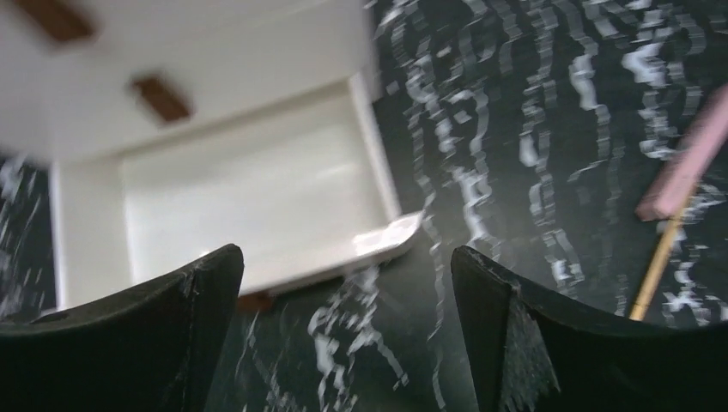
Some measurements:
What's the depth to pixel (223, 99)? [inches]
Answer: 9.8 in
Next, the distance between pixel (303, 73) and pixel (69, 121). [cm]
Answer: 15.0 cm
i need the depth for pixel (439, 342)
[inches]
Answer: 11.6 in
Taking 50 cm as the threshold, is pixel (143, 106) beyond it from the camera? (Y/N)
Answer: N
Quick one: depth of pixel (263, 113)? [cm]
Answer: 35.2 cm
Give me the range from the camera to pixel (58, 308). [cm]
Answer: 25.1 cm
